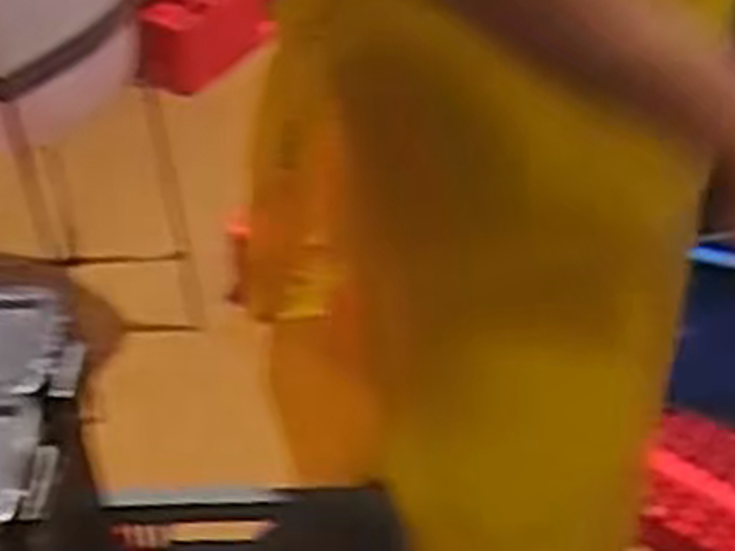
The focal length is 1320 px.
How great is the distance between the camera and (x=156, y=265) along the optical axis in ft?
5.906

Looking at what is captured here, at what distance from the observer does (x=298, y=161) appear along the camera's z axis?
1182mm

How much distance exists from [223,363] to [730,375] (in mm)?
720

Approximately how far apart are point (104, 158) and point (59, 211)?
0.346 feet

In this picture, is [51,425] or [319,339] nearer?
[51,425]

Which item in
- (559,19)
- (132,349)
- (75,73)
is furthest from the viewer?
(132,349)

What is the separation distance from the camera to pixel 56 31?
138.1 centimetres

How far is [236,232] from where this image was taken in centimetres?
187.8

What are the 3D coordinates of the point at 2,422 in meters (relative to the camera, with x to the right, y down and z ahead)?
(-0.233, 0.094, 0.834)

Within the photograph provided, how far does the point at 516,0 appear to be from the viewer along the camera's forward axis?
744 mm

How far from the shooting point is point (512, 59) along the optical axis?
79.5 cm

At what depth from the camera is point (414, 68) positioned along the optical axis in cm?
85.9

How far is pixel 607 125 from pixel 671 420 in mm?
859

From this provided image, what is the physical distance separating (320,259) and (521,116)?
0.534 metres

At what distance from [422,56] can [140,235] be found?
0.997 m

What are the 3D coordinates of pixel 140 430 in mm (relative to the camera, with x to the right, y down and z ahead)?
(-361, 248, 2092)

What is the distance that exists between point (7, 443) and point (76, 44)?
68.5cm

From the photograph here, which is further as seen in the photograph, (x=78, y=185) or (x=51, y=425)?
(x=78, y=185)

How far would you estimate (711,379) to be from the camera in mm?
1812

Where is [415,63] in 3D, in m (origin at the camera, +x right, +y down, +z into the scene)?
(0.031, -0.137, 0.851)

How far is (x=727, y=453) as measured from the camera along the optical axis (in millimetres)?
1568

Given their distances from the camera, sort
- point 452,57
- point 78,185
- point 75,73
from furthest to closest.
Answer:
1. point 78,185
2. point 75,73
3. point 452,57
